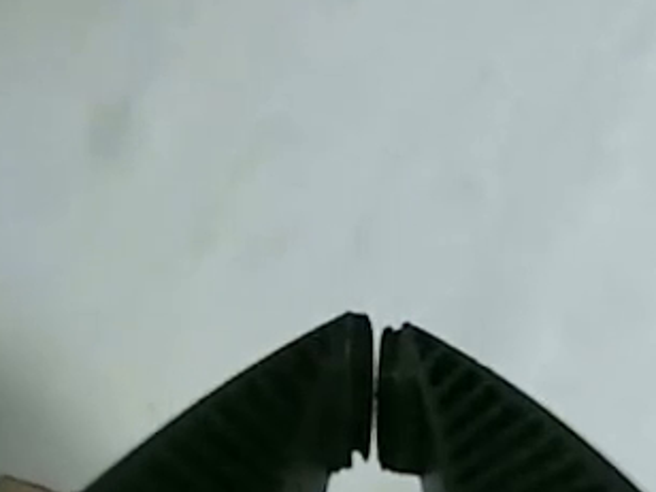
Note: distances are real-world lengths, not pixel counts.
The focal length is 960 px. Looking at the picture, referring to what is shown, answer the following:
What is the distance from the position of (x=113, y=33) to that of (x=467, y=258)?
0.332ft

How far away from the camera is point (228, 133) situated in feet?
0.763

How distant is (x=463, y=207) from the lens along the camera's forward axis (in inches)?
9.49

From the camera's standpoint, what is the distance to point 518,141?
0.238m

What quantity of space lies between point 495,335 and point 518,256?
0.022 meters

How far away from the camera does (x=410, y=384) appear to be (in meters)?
0.123

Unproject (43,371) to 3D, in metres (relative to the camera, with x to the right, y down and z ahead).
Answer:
(-0.069, 0.030, 0.244)

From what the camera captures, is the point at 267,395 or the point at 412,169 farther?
the point at 412,169

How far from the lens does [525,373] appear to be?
0.829 feet

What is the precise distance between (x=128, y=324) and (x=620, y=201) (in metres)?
0.127

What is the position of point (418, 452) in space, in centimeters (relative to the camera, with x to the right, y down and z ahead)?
(1.1, 2.5, 11.9)

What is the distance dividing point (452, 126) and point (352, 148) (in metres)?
0.025

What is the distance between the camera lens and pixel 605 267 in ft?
0.812

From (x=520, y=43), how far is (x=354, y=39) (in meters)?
0.041

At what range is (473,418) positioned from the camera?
11.2cm

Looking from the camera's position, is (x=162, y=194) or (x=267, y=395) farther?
(x=162, y=194)

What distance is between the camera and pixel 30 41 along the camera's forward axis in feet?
0.737

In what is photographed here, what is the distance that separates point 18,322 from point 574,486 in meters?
0.173

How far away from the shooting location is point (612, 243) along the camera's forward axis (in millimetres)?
246

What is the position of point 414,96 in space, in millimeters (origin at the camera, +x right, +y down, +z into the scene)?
(21, -36, 234)
